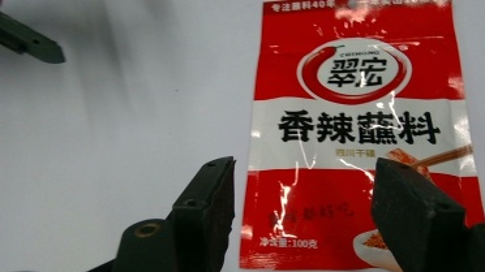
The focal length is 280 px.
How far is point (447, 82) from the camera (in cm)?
21.1
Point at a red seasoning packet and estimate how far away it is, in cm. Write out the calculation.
Location: (360, 99)
Opposite edges: (252, 136), (468, 136)
Size in pixels = 468 − 252 = 216 px
True size ≈ 15.4 cm
Distance = focal length × true size ÷ size in pixels = 280 × 15.4 ÷ 216 = 20.0 cm
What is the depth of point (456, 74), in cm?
21.2
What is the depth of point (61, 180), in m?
0.23
